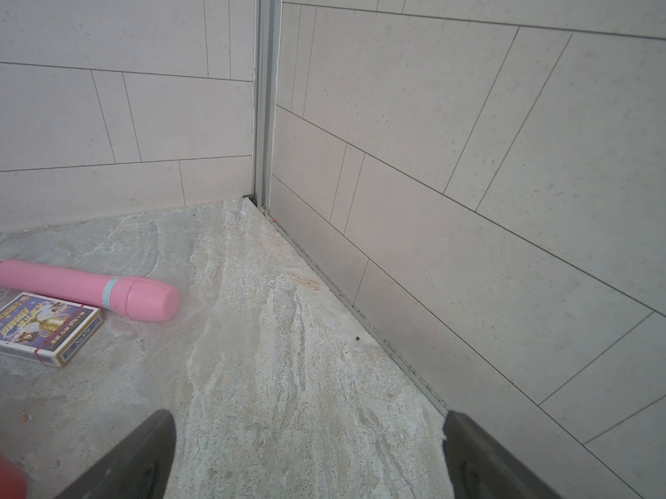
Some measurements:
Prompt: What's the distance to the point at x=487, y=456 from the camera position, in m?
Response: Around 0.075 m

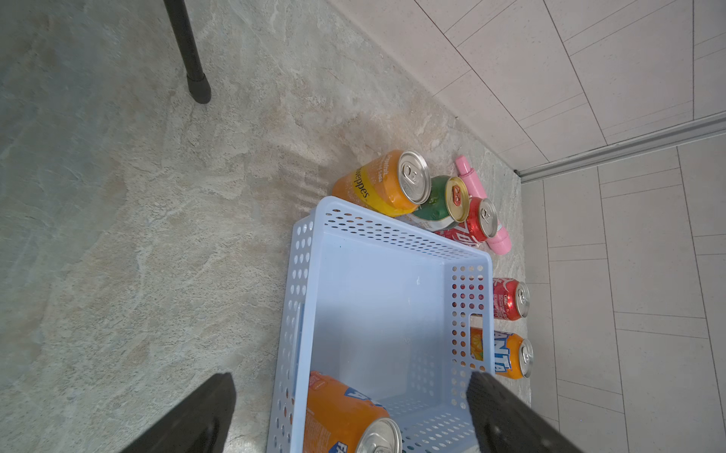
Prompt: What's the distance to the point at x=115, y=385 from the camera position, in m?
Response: Around 0.191 m

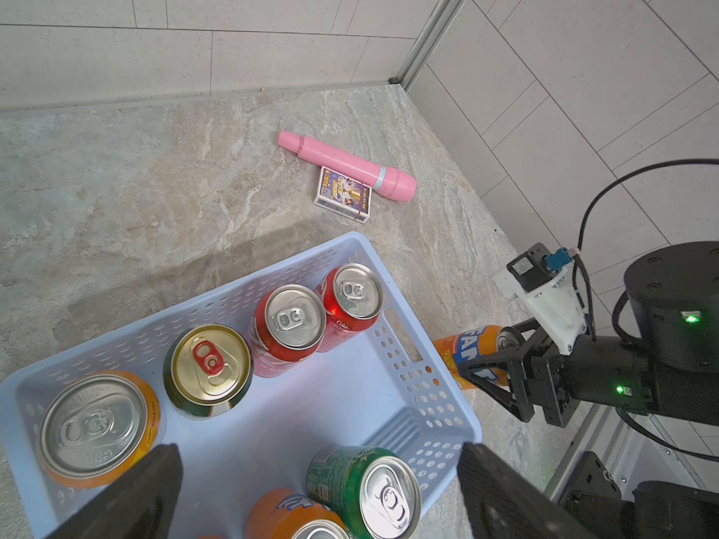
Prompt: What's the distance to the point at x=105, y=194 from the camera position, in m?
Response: Around 0.309 m

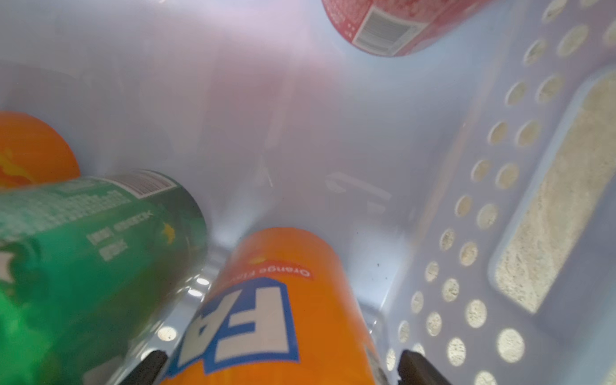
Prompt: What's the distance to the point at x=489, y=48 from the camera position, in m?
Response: Around 0.142 m

